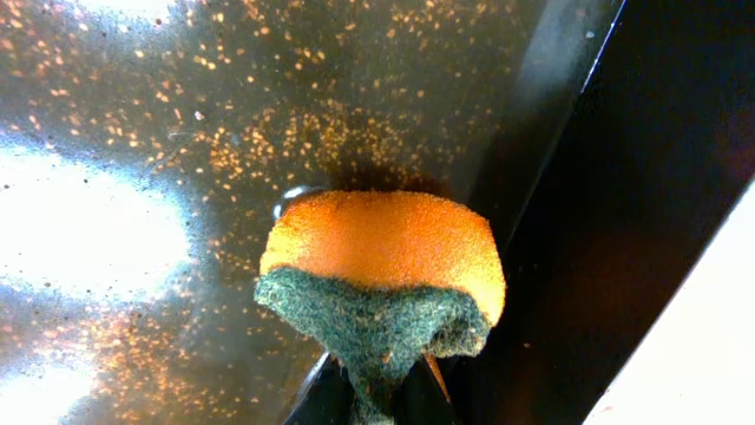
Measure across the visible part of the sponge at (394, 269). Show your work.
Real size ≈ 4.2 cm
Edge pixels: (317, 339), (464, 207)
Size in the image = √((464 - 317)² + (339 - 207)²) = 198 px
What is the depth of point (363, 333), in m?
0.071
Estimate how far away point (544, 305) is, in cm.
9.5
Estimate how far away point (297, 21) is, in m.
0.074
